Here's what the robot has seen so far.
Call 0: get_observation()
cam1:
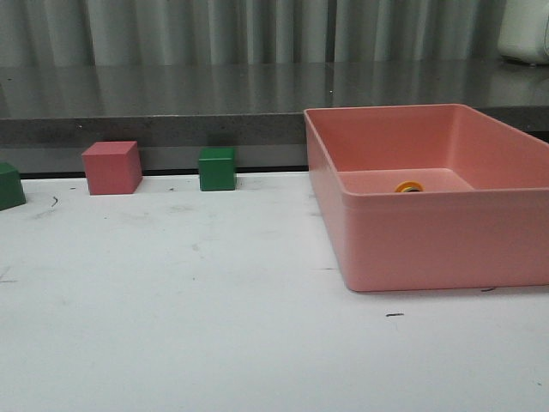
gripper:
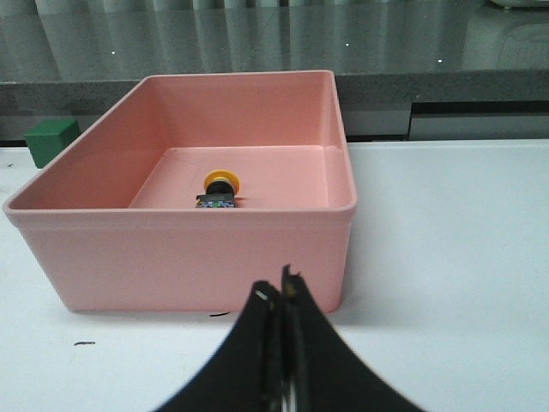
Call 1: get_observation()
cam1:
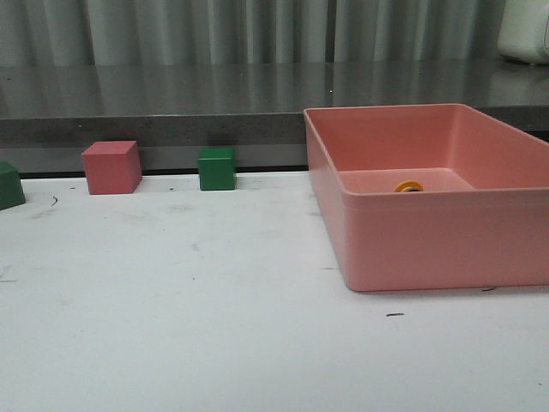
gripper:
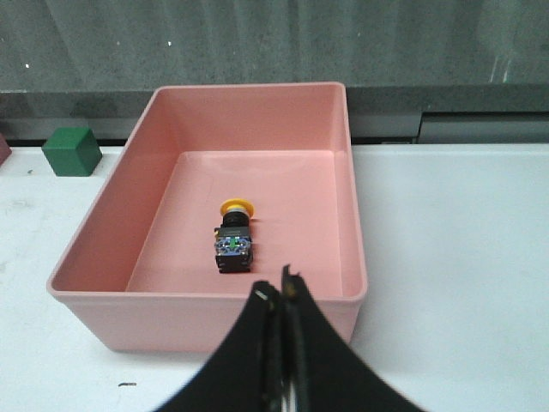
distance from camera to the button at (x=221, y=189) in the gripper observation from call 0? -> 429 mm
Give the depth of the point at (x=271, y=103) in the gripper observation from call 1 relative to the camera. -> 540 mm
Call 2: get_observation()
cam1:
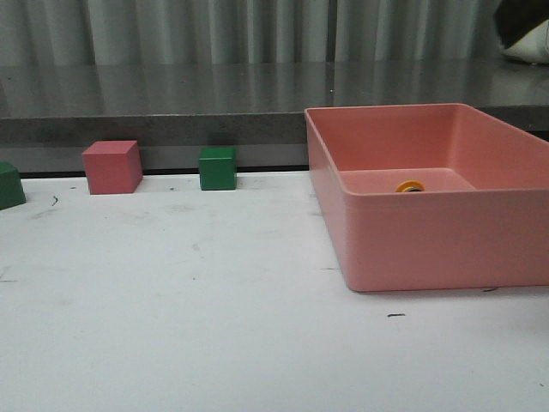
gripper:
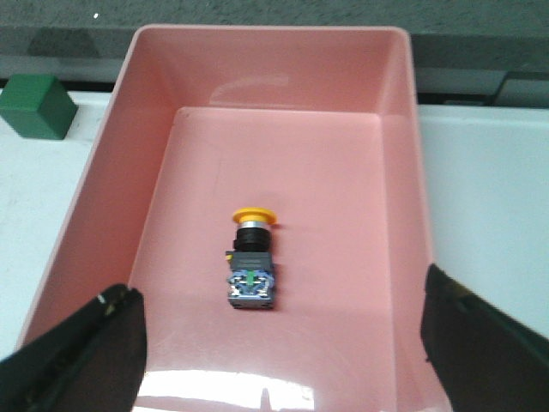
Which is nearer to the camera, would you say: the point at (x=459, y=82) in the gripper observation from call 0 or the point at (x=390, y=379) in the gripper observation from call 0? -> the point at (x=390, y=379) in the gripper observation from call 0
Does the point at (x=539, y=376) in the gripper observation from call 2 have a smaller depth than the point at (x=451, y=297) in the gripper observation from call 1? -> yes
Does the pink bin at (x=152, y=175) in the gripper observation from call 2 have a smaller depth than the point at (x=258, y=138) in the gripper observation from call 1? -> yes
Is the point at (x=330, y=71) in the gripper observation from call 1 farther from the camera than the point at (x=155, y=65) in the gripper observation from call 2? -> yes
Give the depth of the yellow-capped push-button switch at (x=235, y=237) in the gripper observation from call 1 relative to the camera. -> 435 mm
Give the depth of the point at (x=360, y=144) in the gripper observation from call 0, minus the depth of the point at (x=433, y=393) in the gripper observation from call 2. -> 354 mm
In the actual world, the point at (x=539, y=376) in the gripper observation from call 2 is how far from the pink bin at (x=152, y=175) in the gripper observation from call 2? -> 372 mm
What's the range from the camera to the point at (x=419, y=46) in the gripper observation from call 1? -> 613 mm
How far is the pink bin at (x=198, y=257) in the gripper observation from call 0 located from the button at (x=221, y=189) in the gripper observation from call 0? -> 142 mm
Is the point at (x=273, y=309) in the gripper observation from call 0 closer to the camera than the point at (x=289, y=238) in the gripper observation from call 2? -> yes
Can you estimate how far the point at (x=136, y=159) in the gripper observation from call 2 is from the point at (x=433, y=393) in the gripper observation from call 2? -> 284 mm
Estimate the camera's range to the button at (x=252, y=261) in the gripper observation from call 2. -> 329 mm
